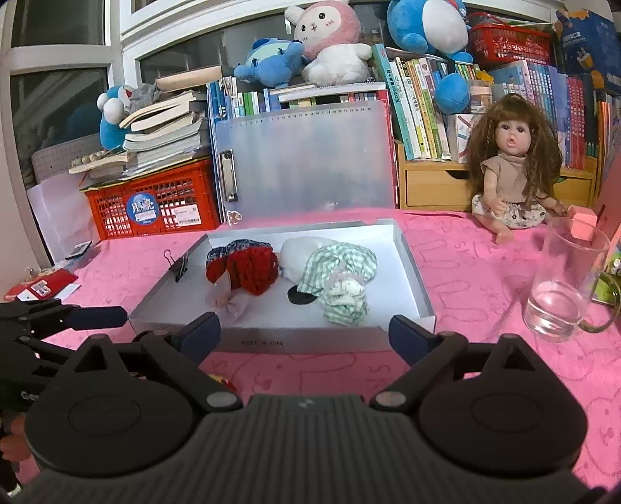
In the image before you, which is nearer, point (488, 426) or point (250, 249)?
point (488, 426)

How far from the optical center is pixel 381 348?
0.230 m

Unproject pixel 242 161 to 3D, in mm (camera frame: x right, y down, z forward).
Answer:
(-120, -159, 517)

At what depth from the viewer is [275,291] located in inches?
13.20

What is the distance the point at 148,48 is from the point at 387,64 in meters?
0.705

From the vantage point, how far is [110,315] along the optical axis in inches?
7.87

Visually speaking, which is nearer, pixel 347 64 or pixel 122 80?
pixel 347 64

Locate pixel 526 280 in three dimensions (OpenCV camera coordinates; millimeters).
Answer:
(269, 42, 278)

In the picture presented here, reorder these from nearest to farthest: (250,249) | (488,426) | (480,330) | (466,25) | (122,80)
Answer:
1. (488,426)
2. (480,330)
3. (250,249)
4. (466,25)
5. (122,80)

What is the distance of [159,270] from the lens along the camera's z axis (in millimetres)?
429

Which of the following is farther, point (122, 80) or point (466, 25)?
point (122, 80)

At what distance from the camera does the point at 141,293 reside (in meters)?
0.366

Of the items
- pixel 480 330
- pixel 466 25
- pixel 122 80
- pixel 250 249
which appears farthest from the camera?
pixel 122 80

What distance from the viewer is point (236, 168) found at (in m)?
0.519

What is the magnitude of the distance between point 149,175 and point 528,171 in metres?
0.726

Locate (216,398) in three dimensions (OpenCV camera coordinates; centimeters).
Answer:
(-2.0, 3.4, 5.6)

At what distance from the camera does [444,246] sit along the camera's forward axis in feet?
1.261

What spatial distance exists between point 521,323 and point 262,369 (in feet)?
0.823

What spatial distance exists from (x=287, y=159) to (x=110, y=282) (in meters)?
0.388

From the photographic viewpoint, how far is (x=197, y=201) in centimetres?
55.8

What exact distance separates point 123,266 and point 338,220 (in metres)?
0.407

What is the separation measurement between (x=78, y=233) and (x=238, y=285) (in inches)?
21.98

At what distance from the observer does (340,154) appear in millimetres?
502
